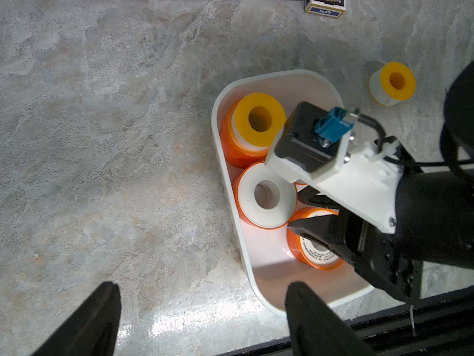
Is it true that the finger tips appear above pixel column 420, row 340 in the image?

yes

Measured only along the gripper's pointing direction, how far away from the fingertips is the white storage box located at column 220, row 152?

16.2 centimetres

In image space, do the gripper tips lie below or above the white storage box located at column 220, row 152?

below

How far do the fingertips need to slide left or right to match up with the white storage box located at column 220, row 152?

1.9 centimetres to the right

